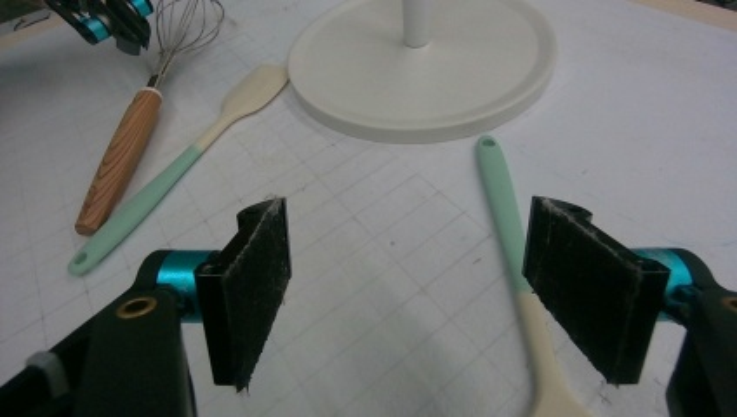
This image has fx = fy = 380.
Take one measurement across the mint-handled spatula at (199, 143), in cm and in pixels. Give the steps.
Real size ≈ 20.7 cm
Edge pixels: (68, 267), (281, 67)
Apparent size = √((281 - 68)² + (267 - 67)²) = 292 px
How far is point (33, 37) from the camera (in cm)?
42.7
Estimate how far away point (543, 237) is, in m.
0.093
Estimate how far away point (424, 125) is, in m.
0.237
